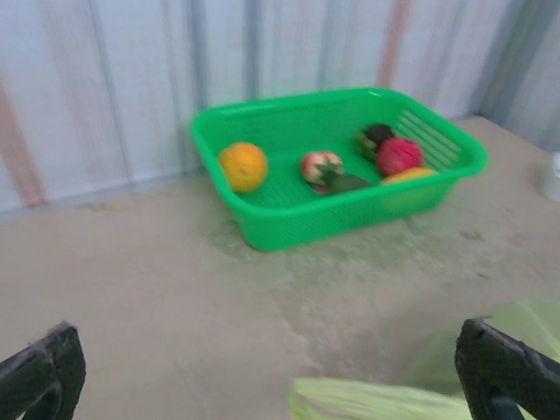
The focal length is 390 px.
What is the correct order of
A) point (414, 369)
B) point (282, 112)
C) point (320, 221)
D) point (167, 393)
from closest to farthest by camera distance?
point (167, 393)
point (414, 369)
point (320, 221)
point (282, 112)

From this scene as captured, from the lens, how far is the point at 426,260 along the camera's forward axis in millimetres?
504

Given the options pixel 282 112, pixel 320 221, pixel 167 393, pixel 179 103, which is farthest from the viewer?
pixel 282 112

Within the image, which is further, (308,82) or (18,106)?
(308,82)

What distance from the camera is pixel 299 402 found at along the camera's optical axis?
0.679 feet

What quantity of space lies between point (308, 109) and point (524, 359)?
597 mm

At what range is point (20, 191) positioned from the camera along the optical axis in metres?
0.539

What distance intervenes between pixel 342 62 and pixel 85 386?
1.946 feet

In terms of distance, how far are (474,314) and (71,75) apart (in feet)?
1.870

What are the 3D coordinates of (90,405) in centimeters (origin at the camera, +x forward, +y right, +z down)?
(33.7, -17.0, 17.5)

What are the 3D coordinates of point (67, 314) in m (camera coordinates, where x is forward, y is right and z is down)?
(0.405, -0.230, 0.113)

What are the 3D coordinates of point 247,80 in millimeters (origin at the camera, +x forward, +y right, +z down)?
(602, -51, -202)

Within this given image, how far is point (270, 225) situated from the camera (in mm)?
439

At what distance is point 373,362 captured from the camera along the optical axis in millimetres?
390

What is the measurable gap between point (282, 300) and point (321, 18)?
0.431 m

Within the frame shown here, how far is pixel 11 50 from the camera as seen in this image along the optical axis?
0.439 metres

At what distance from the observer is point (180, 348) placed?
38.6 centimetres

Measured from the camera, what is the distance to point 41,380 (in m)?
0.077

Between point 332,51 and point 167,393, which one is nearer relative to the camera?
point 167,393

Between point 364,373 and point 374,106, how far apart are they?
0.459 metres

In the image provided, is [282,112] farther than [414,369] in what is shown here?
Yes

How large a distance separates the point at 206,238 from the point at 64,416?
1.394 ft

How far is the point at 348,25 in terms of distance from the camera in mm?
623
